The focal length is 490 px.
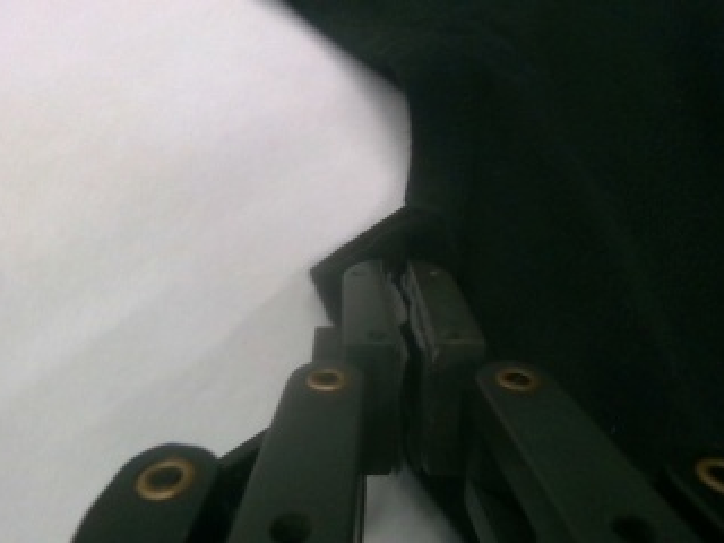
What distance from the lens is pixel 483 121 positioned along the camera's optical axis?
0.130m

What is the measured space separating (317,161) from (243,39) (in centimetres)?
5.6

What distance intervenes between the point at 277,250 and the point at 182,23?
3.67 inches

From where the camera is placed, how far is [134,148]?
0.447ft

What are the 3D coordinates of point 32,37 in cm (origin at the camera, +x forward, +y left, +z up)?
(15.5, 10.7, 7.6)

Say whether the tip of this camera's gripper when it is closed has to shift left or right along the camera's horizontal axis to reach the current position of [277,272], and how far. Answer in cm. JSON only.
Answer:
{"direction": "left", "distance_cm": 2.7}

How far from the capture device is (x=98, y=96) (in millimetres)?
144

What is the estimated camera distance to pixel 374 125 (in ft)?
0.472

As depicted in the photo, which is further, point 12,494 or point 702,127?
point 702,127

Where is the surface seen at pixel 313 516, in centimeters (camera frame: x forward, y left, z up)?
(4.7, 0.5, -2.4)

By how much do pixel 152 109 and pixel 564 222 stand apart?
0.118 metres

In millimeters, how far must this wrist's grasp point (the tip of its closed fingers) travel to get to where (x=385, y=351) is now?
38

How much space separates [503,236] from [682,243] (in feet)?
0.141

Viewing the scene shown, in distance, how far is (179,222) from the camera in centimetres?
12.6

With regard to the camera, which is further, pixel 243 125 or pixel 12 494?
pixel 243 125

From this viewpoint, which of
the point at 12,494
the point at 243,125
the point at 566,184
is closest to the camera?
the point at 12,494

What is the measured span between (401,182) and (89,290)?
0.082m

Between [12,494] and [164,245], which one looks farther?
[164,245]

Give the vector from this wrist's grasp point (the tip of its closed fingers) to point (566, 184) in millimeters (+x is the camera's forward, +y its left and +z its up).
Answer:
(4, -42, 28)

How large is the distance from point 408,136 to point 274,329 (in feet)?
0.209

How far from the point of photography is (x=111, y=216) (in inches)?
4.96

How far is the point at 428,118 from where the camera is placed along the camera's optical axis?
0.126 m

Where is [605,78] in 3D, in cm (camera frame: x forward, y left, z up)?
(14.5, -7.1, 5.7)

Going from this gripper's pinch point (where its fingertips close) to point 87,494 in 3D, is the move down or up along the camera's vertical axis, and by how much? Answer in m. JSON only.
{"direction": "down", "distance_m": 0.037}

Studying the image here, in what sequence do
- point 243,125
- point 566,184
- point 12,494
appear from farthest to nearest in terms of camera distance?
point 243,125 → point 566,184 → point 12,494

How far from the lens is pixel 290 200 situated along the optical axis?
131 millimetres

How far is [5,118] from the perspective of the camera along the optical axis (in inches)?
5.47
